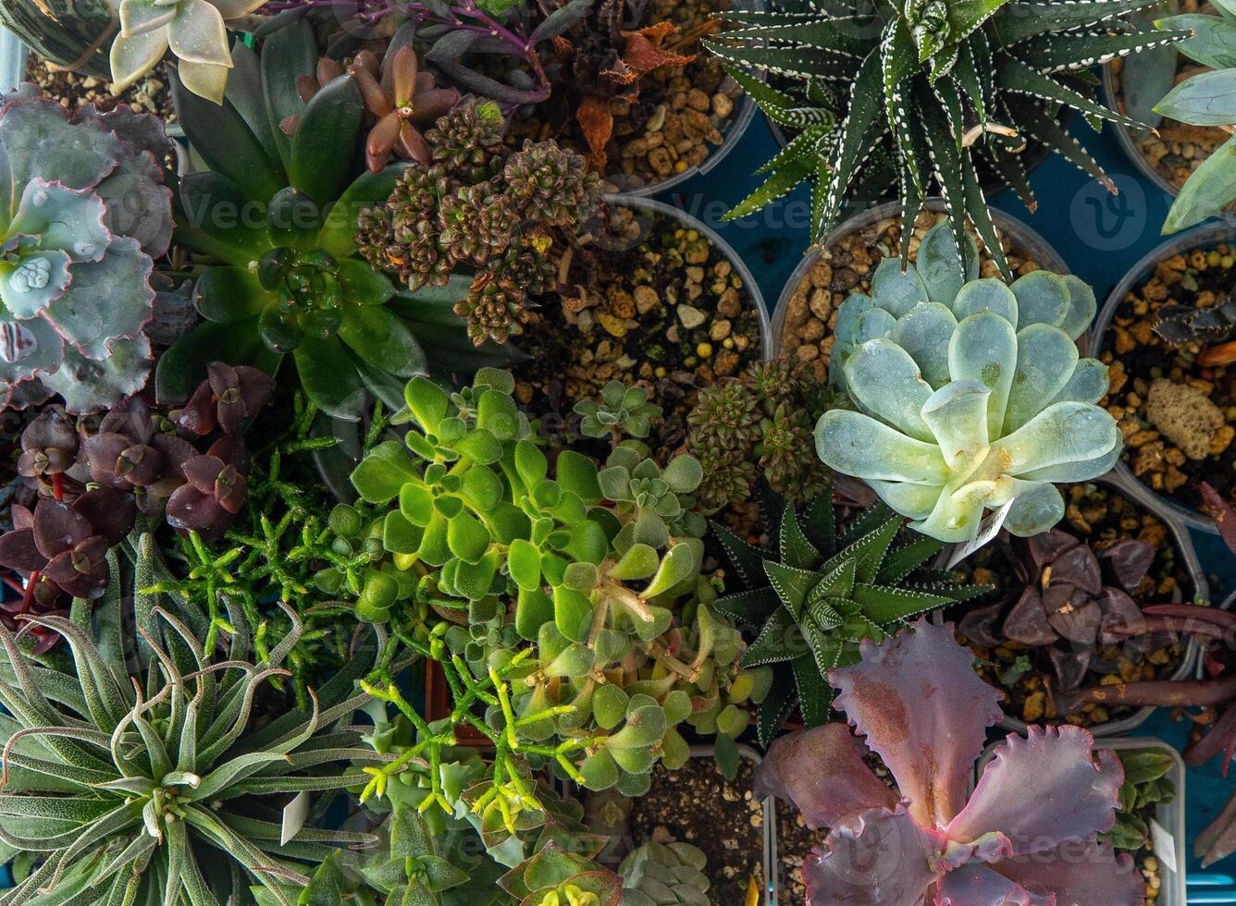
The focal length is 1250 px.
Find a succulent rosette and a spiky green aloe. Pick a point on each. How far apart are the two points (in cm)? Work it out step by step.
Succulent rosette: at (967, 393), depth ≈ 27.1 cm
Spiky green aloe: at (827, 600), depth ≈ 30.9 cm
Offset across the image ≈ 5.5 cm
Depth offset = 30.9 − 27.1 = 3.8 cm
Straight-line distance = √(offset across the image² + depth offset²) = √(5.5² + 3.8²) = 6.7 cm
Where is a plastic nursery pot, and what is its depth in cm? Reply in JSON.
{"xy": [890, 210], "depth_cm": 34.4}
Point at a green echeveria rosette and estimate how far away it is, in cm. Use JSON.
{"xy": [295, 241], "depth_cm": 31.3}
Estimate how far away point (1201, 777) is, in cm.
35.5
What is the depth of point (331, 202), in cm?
31.5
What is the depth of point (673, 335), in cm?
35.1
